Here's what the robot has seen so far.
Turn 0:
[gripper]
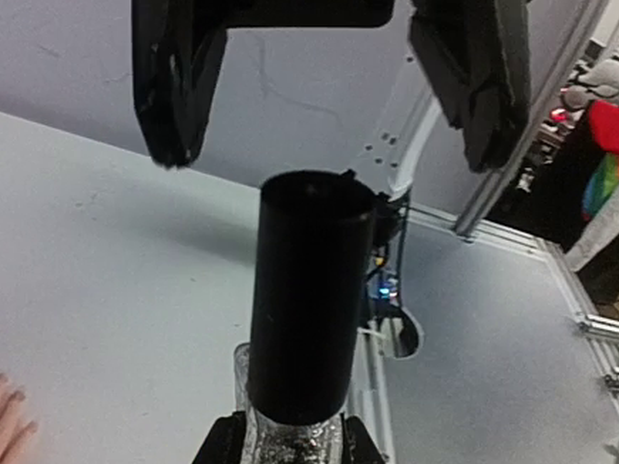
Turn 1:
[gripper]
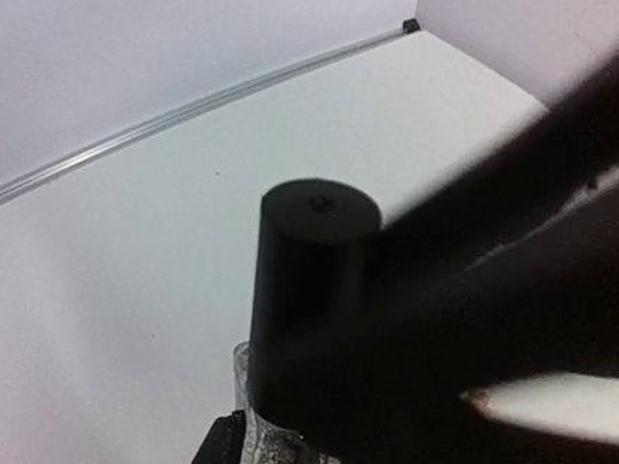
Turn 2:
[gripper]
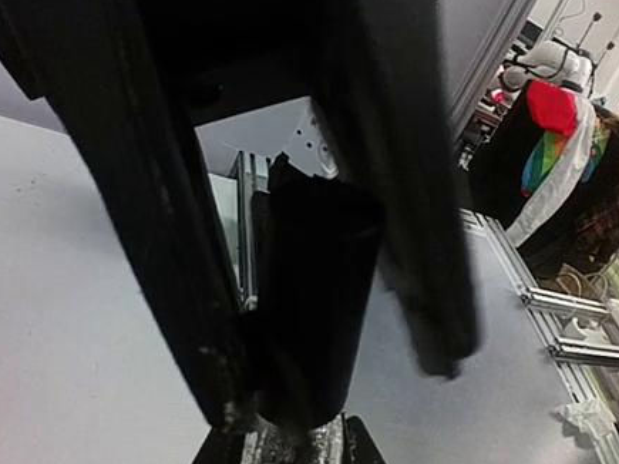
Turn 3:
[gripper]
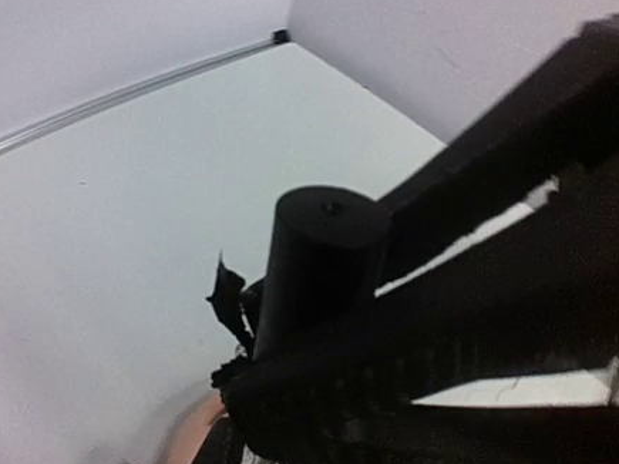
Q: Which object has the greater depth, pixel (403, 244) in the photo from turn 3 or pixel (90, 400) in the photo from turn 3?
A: pixel (90, 400) in the photo from turn 3
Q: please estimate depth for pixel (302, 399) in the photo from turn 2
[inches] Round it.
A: 3
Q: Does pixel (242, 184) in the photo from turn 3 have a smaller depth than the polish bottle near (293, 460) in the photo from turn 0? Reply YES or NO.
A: NO.
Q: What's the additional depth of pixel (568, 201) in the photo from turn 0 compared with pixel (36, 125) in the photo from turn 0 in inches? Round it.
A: 30
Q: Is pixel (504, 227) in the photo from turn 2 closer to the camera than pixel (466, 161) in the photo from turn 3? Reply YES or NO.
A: NO.
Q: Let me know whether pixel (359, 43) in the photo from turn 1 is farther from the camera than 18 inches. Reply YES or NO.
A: YES.
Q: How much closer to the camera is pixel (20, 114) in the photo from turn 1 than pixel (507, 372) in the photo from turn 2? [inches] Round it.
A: 8
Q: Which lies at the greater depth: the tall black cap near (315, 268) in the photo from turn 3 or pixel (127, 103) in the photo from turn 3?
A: pixel (127, 103) in the photo from turn 3
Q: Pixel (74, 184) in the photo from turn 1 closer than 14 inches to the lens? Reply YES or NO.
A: NO.
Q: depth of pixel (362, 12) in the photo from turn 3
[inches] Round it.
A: 29
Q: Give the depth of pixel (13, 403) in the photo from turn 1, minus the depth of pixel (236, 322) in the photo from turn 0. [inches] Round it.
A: -8
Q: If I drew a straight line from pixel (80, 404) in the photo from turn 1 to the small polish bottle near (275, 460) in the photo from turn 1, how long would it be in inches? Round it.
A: 13
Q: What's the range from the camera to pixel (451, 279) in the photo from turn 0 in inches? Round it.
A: 29
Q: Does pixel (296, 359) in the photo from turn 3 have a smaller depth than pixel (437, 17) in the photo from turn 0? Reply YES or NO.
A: YES.
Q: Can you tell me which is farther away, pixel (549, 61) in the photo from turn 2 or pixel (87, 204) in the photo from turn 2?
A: pixel (549, 61) in the photo from turn 2
